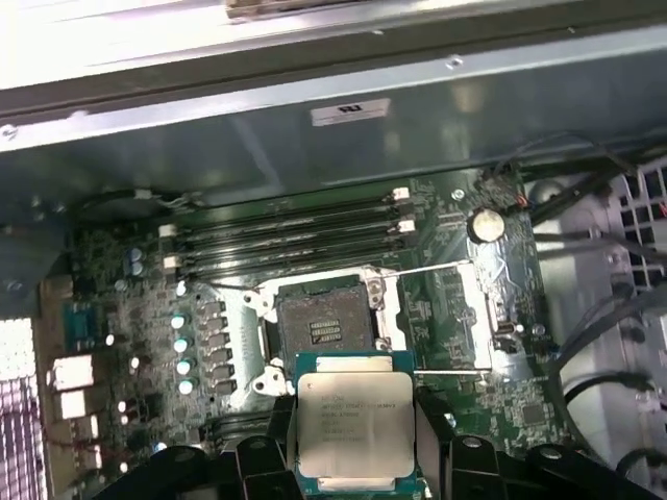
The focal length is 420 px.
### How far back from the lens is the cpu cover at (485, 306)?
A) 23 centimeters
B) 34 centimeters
A

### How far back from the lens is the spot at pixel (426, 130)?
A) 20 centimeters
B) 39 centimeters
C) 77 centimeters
A

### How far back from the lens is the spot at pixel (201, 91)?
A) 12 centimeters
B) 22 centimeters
A

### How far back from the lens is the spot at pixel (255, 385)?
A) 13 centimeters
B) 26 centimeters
B

